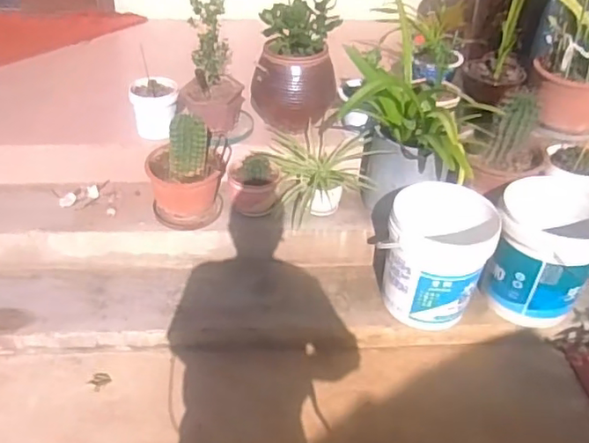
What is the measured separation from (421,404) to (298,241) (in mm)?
608

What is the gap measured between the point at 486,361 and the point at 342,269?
528mm

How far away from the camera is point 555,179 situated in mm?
1882

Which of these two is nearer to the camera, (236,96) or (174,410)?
(174,410)

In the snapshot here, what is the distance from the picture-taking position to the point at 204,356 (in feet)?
5.776

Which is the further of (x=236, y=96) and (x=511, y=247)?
(x=236, y=96)

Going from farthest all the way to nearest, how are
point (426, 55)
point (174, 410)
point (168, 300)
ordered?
point (426, 55) → point (168, 300) → point (174, 410)

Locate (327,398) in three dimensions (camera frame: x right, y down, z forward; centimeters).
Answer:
(8.8, 50.4, 168.7)

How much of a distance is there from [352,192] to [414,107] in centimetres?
34.5

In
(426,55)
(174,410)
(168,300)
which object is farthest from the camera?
(426,55)

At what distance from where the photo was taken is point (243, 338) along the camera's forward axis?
1.800 meters

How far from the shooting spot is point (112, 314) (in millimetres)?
1767

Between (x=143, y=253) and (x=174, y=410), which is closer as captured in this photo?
(x=174, y=410)

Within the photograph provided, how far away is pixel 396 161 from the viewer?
1792 millimetres

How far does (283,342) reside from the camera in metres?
1.800

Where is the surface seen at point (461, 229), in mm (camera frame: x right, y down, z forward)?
(444, 21, 1619)

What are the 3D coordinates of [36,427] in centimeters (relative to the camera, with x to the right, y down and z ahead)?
(-71.4, 56.9, 156.9)

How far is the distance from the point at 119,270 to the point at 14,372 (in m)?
0.426

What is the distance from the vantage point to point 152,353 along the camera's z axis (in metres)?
1.729

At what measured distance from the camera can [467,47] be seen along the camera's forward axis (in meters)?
2.306

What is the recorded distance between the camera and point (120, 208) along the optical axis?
1.879 m

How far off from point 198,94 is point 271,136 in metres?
0.289

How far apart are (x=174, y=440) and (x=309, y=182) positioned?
0.854 meters
